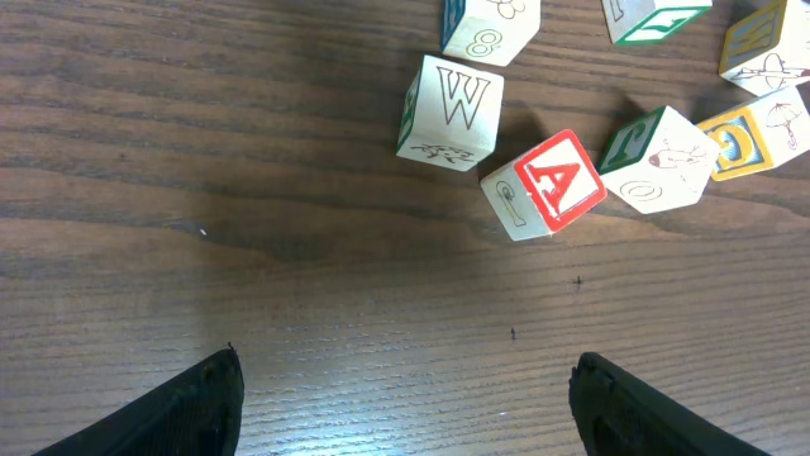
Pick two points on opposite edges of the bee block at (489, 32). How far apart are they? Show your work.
True span ≈ 3.8 cm
Endpoints: (442, 32), (535, 32)
Apparent span = 535 - 442 = 93 px
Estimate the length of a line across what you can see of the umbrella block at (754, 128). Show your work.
True span ≈ 3.0 cm
Endpoints: (745, 104), (769, 168)
Apparent span = sqrt((769 - 745)^2 + (168 - 104)^2) = 68 px
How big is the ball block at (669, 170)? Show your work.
True span ≈ 4.3 cm
Endpoints: (618, 132), (702, 194)
Apparent span = sqrt((702 - 618)^2 + (194 - 132)^2) = 104 px
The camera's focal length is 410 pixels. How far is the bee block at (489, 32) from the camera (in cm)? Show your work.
Distance = focal length * true span / apparent span = 410 * 3.8 / 93 = 16.8 cm
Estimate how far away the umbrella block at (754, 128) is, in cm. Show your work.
Distance = focal length * true span / apparent span = 410 * 3.0 / 68 = 18.1 cm
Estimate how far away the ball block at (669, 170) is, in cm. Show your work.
Distance = focal length * true span / apparent span = 410 * 4.3 / 104 = 17.0 cm
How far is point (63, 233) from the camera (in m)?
0.14
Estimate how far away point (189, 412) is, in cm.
7.3
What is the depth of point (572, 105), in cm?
19.1
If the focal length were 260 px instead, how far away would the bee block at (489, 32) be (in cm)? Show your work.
Distance = focal length * true span / apparent span = 260 * 3.8 / 93 = 10.6 cm
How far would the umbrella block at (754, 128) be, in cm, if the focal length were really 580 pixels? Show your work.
Distance = focal length * true span / apparent span = 580 * 3.0 / 68 = 25.6 cm
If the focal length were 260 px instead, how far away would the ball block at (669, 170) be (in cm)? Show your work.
Distance = focal length * true span / apparent span = 260 * 4.3 / 104 = 10.8 cm
